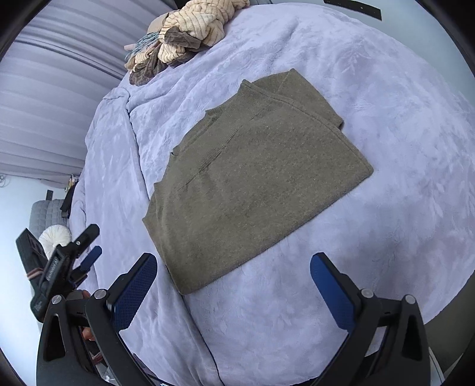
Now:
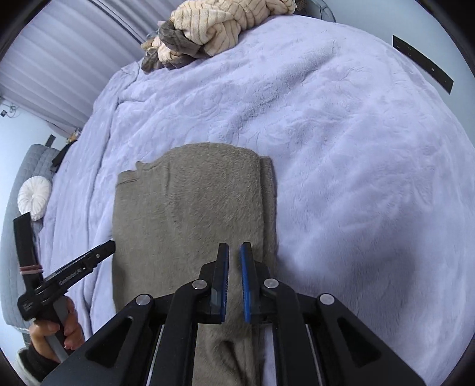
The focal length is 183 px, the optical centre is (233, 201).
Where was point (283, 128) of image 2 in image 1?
[295, 57]
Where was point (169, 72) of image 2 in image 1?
[178, 67]
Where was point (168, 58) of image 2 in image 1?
[175, 56]
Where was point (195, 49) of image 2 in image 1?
[199, 43]
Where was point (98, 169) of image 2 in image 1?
[138, 158]
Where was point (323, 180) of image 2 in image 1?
[324, 65]
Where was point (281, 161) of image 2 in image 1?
[301, 69]
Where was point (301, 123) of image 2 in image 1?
[302, 52]
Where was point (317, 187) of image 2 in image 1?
[323, 68]
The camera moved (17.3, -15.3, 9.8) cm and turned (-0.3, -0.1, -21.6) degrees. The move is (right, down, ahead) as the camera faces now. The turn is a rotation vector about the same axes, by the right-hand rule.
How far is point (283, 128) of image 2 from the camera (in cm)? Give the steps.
Match in image 1: (295, 57)
Lens distortion: too large to triangulate
Depth by eye ≈ 16.7 cm
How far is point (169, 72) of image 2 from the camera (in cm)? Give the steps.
Match in image 1: (178, 67)
Lens distortion: too large to triangulate
Depth by eye ≈ 38.1 cm
